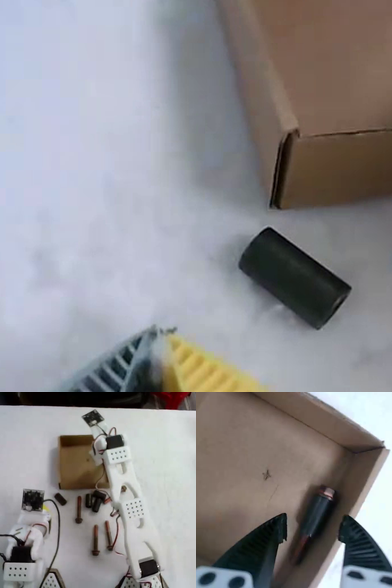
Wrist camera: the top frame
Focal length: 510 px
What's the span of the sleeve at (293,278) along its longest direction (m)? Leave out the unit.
0.037
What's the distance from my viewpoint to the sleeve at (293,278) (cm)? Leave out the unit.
17.2
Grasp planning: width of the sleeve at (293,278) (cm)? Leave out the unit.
1.8
